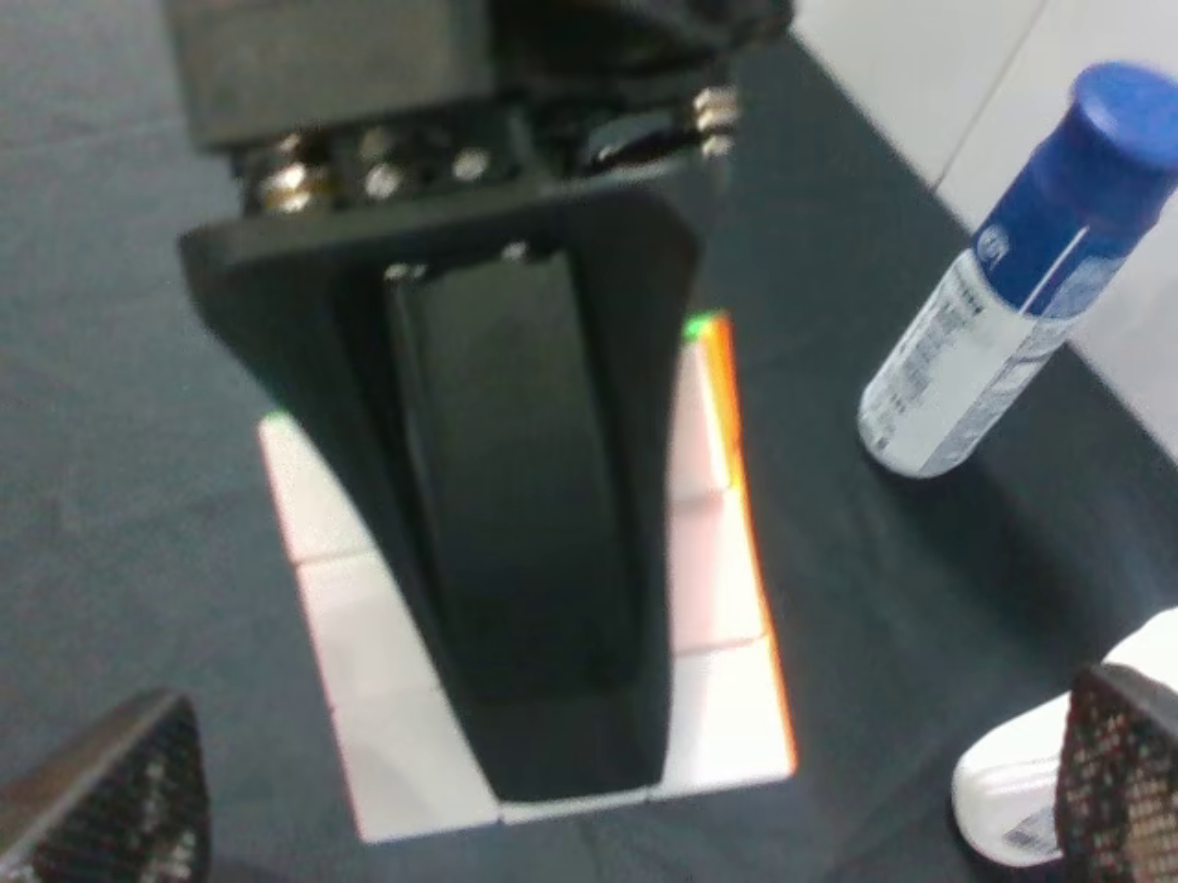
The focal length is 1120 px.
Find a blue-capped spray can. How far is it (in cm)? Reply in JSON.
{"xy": [1004, 304], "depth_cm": 37.5}
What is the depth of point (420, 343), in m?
0.12
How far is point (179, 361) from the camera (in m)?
0.42
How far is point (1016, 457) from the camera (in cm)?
48.0
